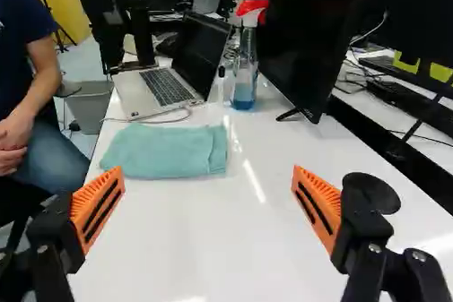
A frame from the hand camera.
<question>What is the camera-relative position of the black disc, in m, with the axes x right, y down, z forward?</question>
<answer>(0.289, 0.119, 0.370)</answer>
<question>Roughly where is the laptop relative to the camera, in m? Use x right, y down, z forward for the axes and give x, y, z.</question>
<answer>(-0.121, -0.171, 0.756)</answer>
<question>Relative to the camera, what is the 3D location of the monitor? Give three values in m along the axes x right, y down, z forward.</question>
<answer>(0.218, -0.205, 0.468)</answer>
